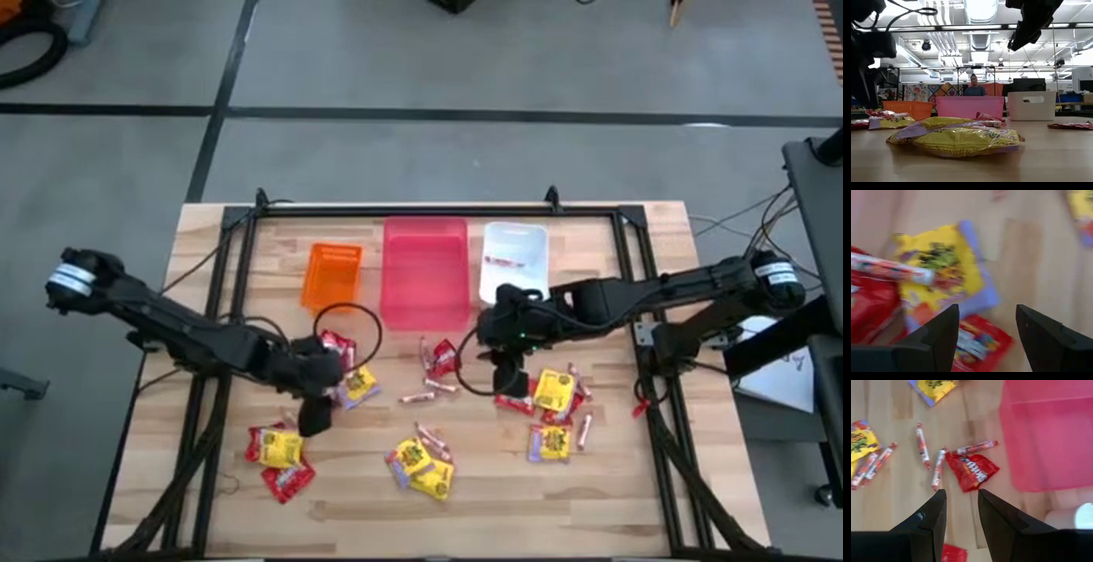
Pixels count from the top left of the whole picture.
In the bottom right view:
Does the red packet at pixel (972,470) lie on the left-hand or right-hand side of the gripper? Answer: right
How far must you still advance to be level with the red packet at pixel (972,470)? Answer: 0.15 m
